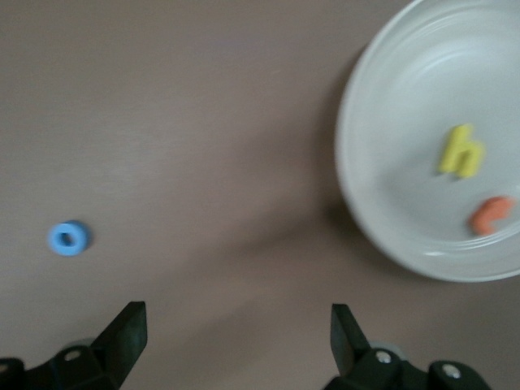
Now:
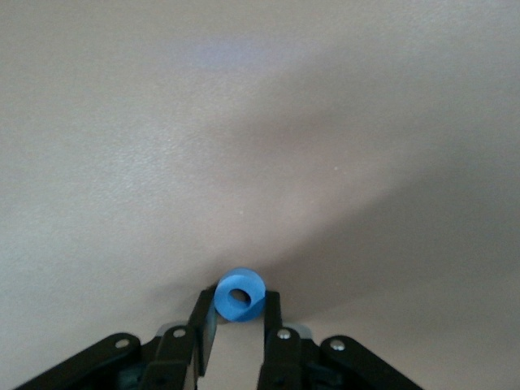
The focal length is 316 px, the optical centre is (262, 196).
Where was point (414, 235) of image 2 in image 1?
[183, 192]
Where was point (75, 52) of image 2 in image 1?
out of view
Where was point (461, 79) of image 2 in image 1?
[195, 93]
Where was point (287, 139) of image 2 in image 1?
[94, 134]
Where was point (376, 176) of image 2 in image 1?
[153, 155]
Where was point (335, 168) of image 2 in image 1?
[127, 151]
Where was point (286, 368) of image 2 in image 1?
on the gripper
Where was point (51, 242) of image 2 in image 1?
out of view
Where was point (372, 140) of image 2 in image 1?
[147, 133]
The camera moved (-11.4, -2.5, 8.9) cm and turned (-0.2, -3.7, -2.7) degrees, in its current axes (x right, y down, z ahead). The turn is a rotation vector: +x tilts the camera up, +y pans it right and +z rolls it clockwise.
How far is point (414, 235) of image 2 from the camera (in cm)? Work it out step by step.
Match in image 1: (183, 192)
Lens distortion: small
Without the rotation = (183, 192) rotated by (0.2, 3.7, 2.7) degrees = (205, 188)
Disparity in x = 205 - 414 = -209 px
Pixels from centre = 205 - 262 = -57 px
Depth = (focal length * move right - pixels from centre * move ahead) / disparity = (316 * (-11.4) - (-57) * 8.9) / (-209) = (-3602.4 - (-507.3)) / (-209) = -3095.1 / (-209) = 14.8 cm
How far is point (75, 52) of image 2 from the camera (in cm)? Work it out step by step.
Match in image 1: out of view, so can't triangulate
Depth: about 14.0 cm
